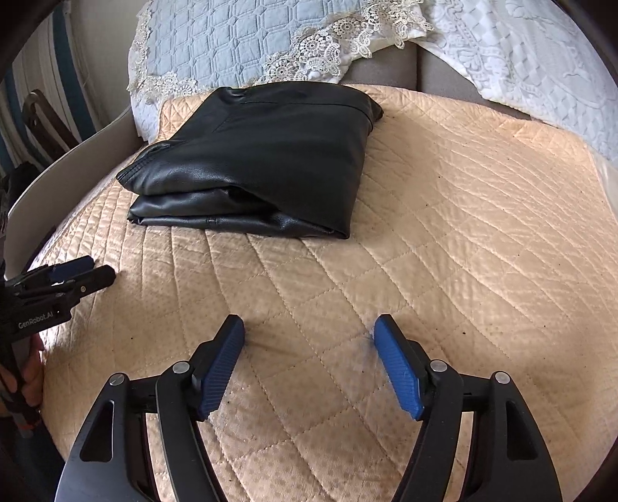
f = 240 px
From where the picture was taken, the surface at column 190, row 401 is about 2.4 in away.
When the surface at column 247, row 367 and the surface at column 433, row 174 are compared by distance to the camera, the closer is the surface at column 247, row 367.
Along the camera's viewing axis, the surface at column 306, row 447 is 3.1 in out.
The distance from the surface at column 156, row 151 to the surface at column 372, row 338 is 8.8 in.
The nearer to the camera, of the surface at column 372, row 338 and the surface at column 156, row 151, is the surface at column 372, row 338.
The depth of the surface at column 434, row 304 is 4.9 in.
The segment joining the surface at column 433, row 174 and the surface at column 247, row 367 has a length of 9.2 in.
